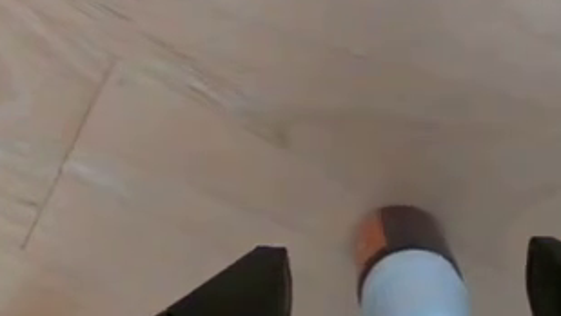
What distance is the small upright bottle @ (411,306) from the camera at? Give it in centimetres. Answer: 9.8 centimeters
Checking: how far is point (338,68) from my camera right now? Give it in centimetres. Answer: 11.6 centimeters
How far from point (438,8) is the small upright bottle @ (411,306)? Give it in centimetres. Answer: 5.7 centimeters
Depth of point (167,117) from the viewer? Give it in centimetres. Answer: 12.1 centimeters
